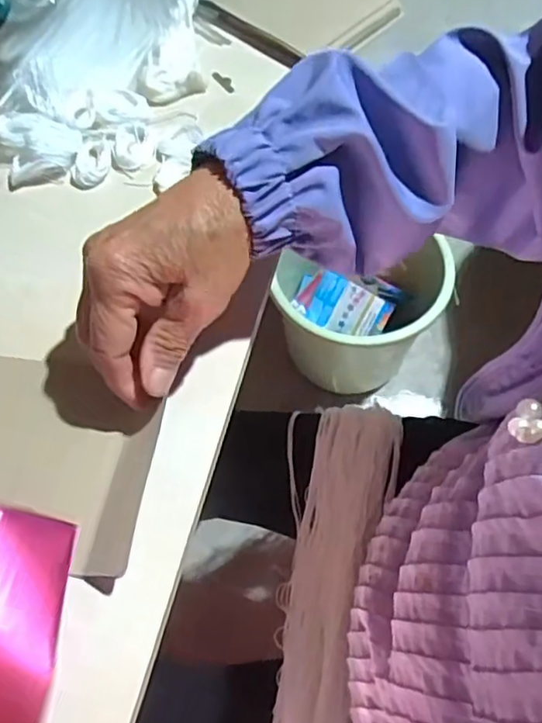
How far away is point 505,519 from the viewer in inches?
10.76

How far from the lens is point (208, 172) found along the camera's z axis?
296mm

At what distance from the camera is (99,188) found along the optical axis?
1.385 feet

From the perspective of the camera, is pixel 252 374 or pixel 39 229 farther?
pixel 252 374

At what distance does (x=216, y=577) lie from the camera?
3.495 ft

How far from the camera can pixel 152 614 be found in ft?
0.997

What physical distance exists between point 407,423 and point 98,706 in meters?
0.405

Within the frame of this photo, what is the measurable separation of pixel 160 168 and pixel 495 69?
227mm

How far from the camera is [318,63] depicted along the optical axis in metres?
0.295

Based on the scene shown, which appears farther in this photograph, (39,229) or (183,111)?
(183,111)

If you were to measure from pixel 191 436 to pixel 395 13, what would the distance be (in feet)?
1.352

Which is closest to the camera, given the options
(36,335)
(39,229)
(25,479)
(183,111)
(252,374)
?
(25,479)

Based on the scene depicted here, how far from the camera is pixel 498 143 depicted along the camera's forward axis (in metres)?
0.328

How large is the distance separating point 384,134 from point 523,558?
0.702 feet

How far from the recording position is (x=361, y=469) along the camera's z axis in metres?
0.556

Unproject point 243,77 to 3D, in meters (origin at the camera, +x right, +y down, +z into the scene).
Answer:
(-0.022, -0.230, 0.482)

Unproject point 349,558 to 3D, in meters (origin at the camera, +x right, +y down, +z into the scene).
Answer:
(0.068, 0.171, 0.524)

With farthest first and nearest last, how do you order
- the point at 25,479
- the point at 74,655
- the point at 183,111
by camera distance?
1. the point at 183,111
2. the point at 25,479
3. the point at 74,655

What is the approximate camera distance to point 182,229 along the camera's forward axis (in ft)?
0.927

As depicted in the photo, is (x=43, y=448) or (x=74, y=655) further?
(x=43, y=448)

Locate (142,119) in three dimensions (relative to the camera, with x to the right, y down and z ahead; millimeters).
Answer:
(-97, -182, 449)

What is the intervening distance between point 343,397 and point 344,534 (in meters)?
0.697

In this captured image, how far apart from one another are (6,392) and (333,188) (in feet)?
0.726
